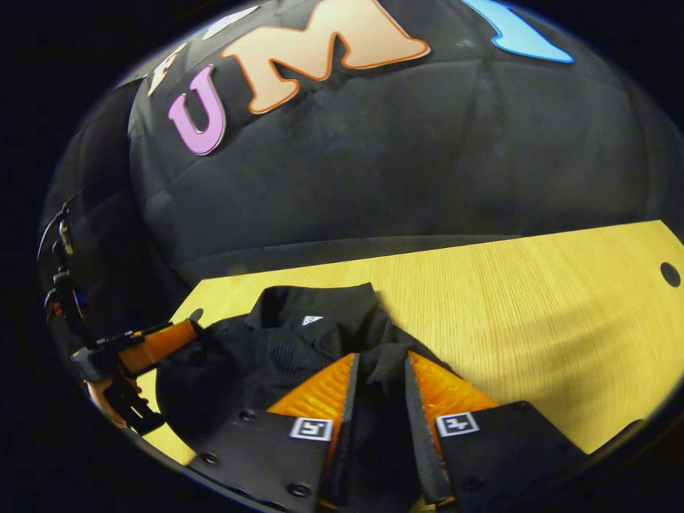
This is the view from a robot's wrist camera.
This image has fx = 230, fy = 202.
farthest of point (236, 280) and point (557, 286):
Point (236, 280).
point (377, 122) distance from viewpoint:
339 mm.
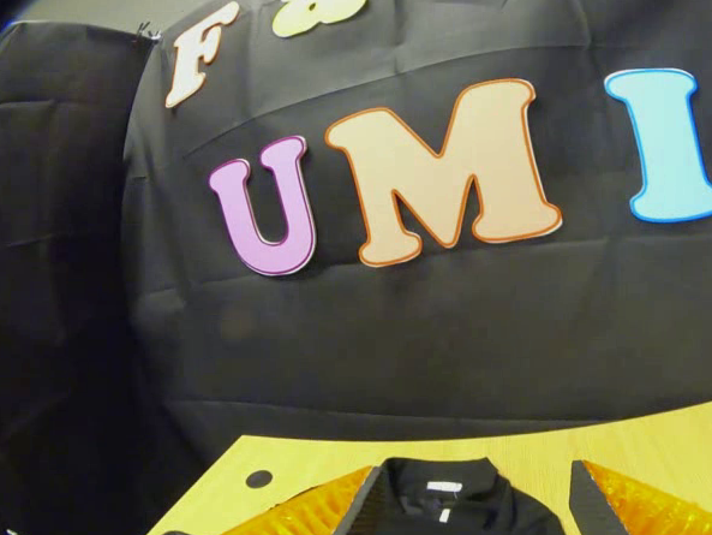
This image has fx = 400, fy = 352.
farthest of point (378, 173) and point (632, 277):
Point (378, 173).
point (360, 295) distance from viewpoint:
757 mm.
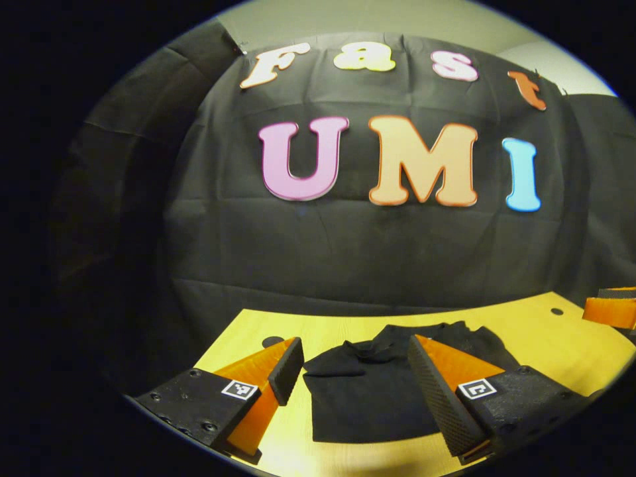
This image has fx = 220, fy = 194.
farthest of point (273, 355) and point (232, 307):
Point (232, 307).
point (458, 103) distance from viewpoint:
424 mm.
